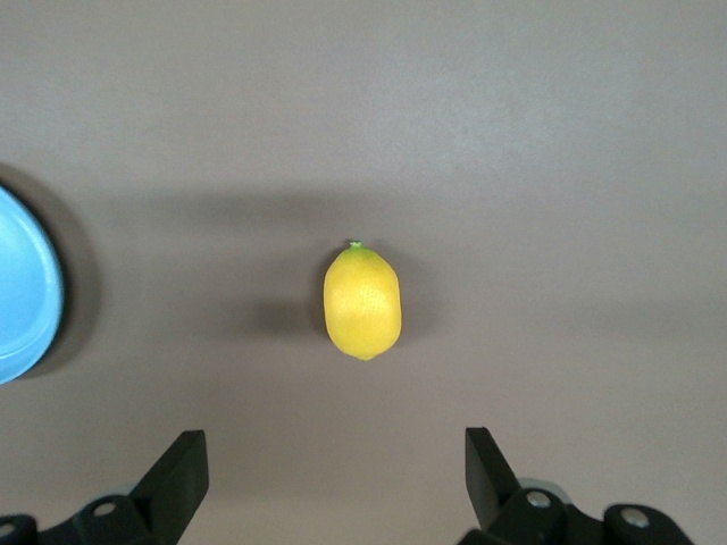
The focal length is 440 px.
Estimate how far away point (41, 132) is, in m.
0.35
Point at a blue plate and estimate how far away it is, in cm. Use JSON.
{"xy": [31, 281], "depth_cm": 36.9}
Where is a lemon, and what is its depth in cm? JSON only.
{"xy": [361, 301], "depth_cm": 31.5}
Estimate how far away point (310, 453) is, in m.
0.42
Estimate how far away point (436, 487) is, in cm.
42.5
